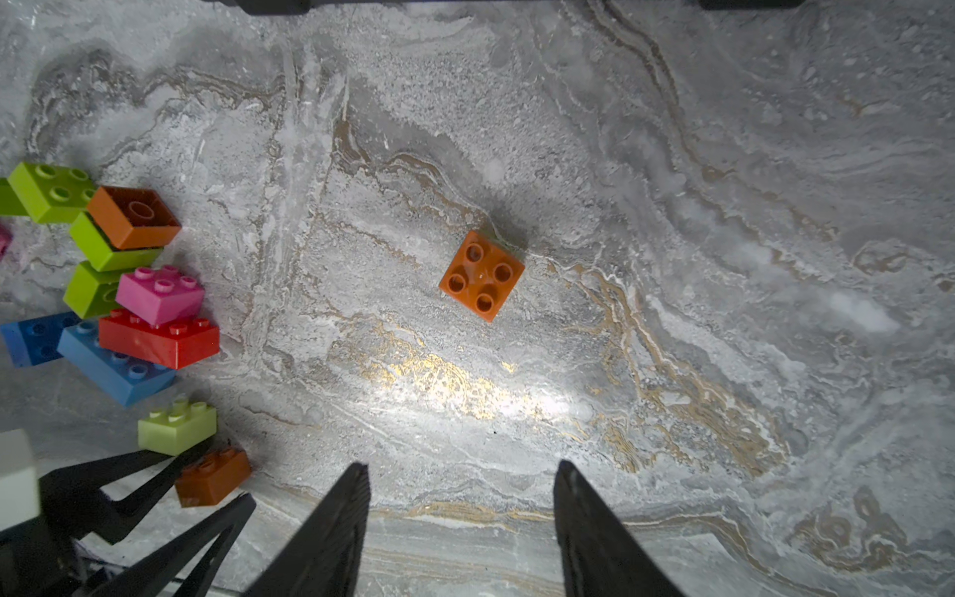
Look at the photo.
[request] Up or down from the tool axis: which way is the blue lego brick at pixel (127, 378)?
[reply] For pointing at the blue lego brick at pixel (127, 378), the required vertical shift in gripper coordinates is down.
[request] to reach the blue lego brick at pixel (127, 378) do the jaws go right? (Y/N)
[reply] N
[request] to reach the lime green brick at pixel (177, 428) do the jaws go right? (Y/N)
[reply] N
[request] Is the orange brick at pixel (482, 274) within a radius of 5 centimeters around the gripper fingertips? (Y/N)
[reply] N
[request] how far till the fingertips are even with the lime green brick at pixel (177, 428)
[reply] 102 millimeters more.
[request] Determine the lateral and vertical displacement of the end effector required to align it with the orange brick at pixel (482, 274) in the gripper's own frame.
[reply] The sideways and vertical offset from the gripper's axis to the orange brick at pixel (482, 274) is 8 millimeters to the right and 23 millimeters up.
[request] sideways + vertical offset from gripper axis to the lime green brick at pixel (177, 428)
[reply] Move 198 millimeters to the left and 93 millimeters down.
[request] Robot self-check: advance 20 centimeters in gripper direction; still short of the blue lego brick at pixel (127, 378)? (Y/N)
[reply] N
